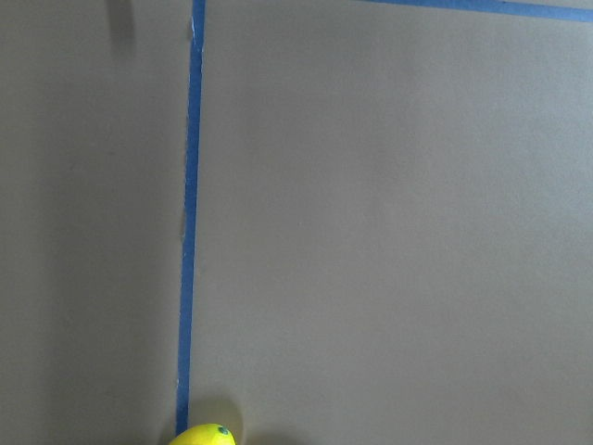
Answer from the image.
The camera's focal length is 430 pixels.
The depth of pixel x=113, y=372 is 14 in.
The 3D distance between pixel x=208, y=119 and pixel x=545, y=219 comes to 11 in.
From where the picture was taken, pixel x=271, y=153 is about 14 in away.
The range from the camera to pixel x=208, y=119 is 13 in.
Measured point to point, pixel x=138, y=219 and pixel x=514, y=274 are 12 in apart.
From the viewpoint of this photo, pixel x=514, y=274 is 14 in away.
